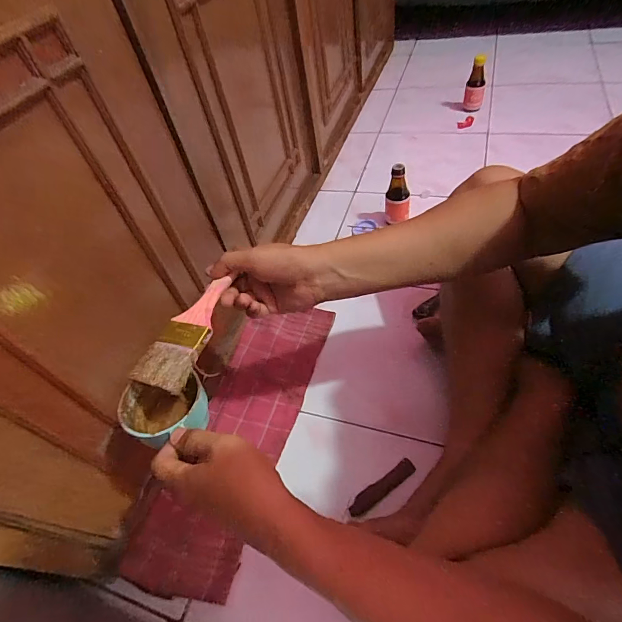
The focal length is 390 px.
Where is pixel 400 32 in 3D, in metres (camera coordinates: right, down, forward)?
(0.376, -1.176, 1.628)

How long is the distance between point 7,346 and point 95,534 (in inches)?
11.04

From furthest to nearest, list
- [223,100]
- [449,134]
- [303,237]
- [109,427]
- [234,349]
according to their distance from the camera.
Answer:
[449,134] > [303,237] > [234,349] > [223,100] > [109,427]

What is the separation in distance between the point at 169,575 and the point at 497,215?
23.47 inches

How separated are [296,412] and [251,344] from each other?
15.7 cm

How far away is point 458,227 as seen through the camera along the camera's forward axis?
416mm

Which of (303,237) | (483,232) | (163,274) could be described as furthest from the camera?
(303,237)

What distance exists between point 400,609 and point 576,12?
215.8 cm

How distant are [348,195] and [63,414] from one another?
81.3cm

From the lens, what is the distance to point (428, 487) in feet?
1.61

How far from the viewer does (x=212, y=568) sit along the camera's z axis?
0.51 meters

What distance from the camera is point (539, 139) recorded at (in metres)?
1.08

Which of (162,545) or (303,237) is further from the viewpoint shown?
(303,237)

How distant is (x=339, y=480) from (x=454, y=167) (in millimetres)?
866

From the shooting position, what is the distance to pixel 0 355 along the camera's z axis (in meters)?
0.35

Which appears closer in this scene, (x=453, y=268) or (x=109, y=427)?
(x=453, y=268)

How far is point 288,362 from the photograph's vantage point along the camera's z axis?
0.70m

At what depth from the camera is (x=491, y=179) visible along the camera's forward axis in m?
0.58

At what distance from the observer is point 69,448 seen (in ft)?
1.44

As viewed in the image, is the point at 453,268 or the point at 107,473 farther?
the point at 107,473

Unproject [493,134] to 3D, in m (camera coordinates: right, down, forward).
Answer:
(0.525, -0.508, 1.112)

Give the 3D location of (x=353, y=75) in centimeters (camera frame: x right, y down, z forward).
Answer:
(13.4, -73.7, 120.7)

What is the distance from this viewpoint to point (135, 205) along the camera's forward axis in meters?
0.47
